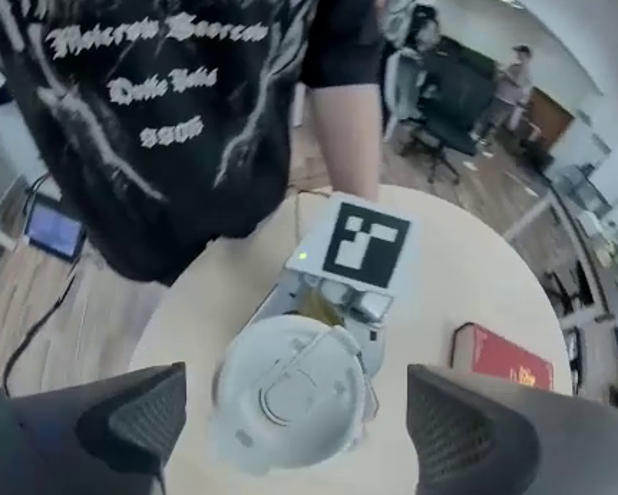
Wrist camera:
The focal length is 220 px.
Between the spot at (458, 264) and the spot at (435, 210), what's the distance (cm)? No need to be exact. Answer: 15
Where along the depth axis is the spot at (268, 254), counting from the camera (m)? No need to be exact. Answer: 0.36
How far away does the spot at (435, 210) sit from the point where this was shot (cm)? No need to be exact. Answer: 51
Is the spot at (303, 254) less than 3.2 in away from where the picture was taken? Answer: No.
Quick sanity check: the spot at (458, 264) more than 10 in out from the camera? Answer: Yes.
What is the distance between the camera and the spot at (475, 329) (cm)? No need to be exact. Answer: 30
